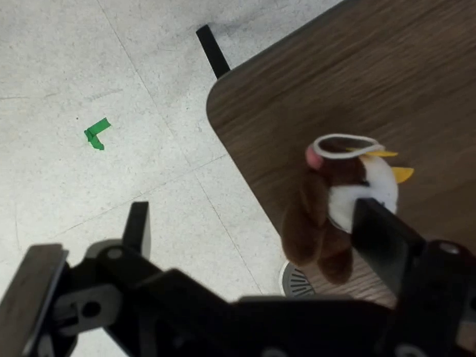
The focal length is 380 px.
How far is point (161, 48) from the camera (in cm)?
86.1
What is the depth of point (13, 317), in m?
0.087
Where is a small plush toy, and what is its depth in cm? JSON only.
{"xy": [348, 175], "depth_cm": 16.6}
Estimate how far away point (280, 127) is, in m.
0.192
